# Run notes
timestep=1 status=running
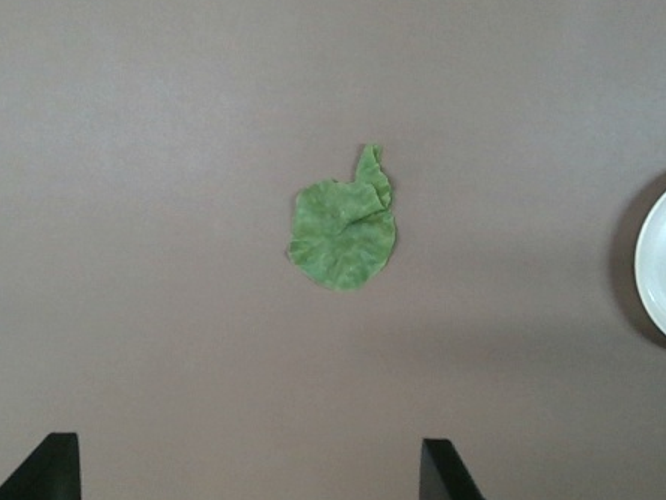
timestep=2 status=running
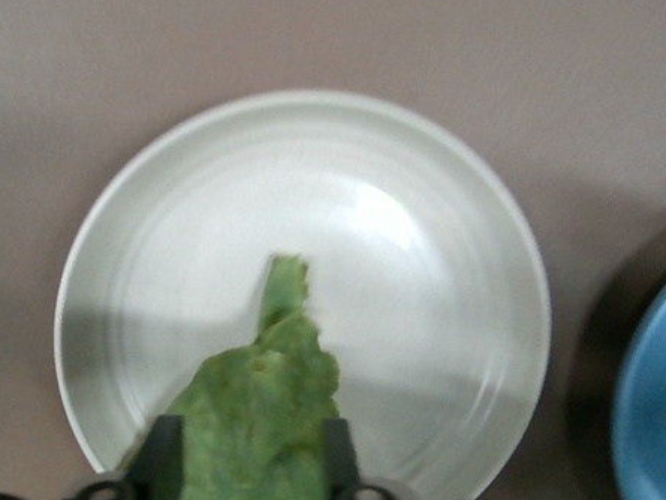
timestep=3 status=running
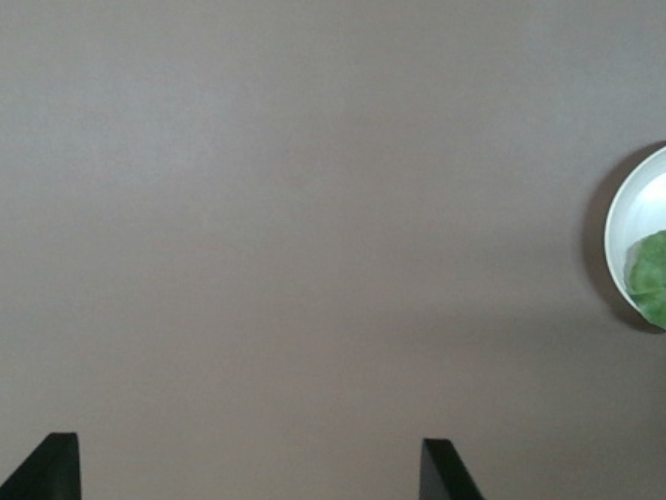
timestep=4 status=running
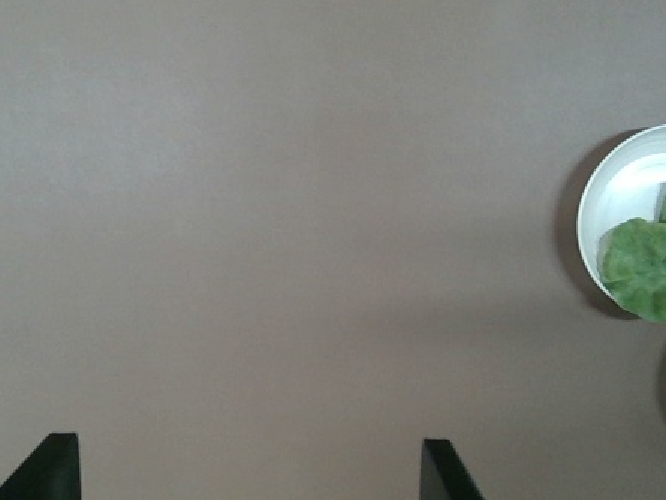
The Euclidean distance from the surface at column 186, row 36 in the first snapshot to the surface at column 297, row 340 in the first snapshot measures 33.0 cm.
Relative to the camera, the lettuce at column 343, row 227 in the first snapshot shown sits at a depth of 59.0 cm.
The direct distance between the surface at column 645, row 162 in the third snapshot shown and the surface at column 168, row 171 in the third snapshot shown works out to 48.5 cm.
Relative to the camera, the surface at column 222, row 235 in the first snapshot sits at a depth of 59.4 cm.
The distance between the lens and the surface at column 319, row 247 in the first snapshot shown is 59.6 cm.
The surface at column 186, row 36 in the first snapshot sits 57.2 cm from the camera.
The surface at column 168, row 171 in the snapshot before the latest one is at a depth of 61.2 cm.
